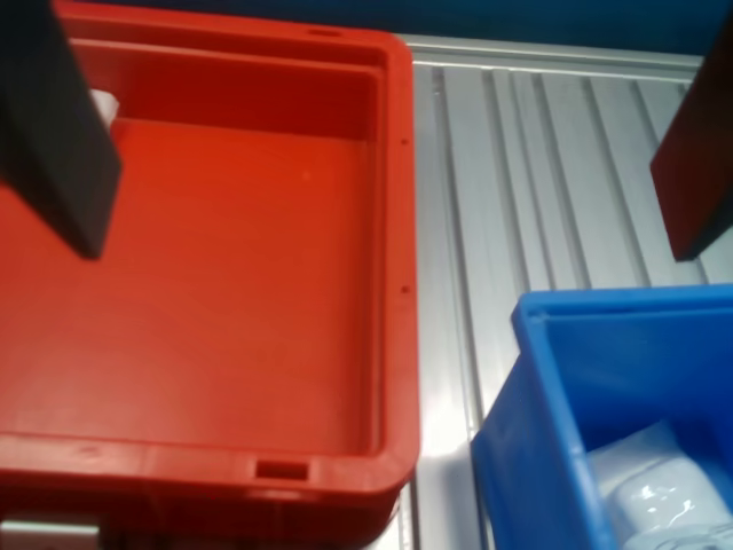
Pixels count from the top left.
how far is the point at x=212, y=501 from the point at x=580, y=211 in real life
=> Around 31.8 cm
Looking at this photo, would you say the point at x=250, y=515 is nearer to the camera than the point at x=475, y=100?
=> Yes
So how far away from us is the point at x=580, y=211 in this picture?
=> Around 48.6 cm
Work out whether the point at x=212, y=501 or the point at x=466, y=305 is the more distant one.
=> The point at x=466, y=305
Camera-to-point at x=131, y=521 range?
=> Around 31.4 cm
